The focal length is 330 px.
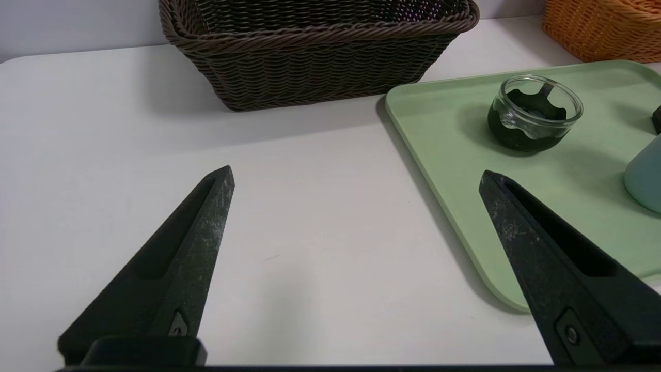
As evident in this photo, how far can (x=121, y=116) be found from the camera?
35.5cm

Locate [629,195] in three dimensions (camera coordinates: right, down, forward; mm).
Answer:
(284, 6, 312)

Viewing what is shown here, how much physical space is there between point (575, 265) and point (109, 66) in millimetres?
501

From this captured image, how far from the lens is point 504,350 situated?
22.3 cm

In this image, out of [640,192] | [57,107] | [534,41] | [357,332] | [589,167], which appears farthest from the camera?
[534,41]

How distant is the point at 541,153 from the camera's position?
1.123 feet

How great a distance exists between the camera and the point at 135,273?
0.244 feet

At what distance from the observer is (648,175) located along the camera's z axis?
29.0 cm

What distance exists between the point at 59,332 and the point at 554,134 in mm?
427

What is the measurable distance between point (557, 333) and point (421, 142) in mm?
277

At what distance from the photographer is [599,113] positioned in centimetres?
38.9

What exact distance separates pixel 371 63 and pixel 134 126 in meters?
0.26

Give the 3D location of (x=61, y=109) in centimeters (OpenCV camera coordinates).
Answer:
(-29.2, -8.5, 35.8)

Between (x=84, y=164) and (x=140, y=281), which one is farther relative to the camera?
(x=84, y=164)

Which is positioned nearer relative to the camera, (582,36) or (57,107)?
(57,107)

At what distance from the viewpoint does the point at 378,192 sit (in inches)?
11.98

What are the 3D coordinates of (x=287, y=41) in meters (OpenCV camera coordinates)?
(-0.035, -0.122, 0.274)

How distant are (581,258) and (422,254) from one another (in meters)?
0.19

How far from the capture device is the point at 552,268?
83 mm

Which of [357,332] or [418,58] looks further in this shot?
[418,58]

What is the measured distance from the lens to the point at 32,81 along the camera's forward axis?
387 mm

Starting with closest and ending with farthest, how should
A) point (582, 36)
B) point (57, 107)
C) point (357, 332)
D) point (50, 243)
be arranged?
point (357, 332) < point (50, 243) < point (57, 107) < point (582, 36)

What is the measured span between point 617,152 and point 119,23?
1.967ft
